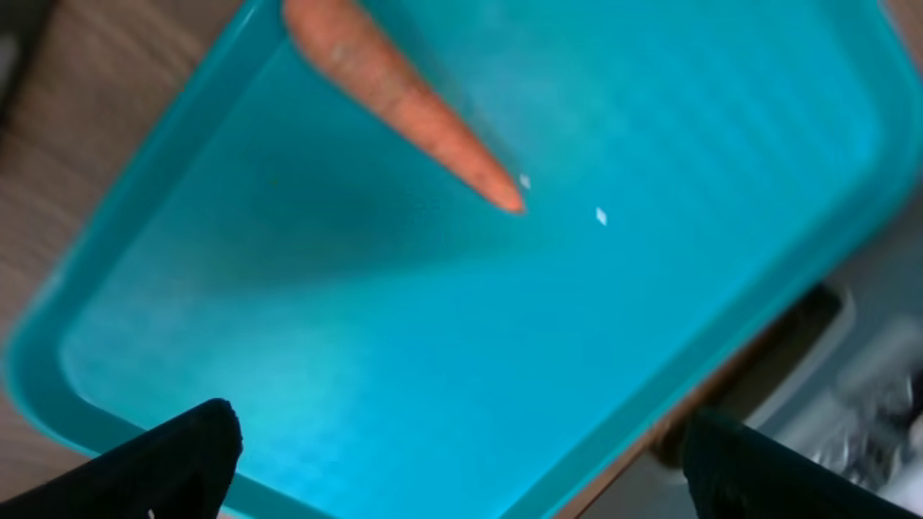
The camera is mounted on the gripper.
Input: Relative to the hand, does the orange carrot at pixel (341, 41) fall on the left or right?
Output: left
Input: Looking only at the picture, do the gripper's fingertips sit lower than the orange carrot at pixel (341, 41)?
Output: yes
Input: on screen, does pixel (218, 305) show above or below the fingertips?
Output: above
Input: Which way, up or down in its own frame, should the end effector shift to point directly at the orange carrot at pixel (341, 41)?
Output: up
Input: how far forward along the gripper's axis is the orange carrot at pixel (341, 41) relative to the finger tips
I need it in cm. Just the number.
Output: 12.0
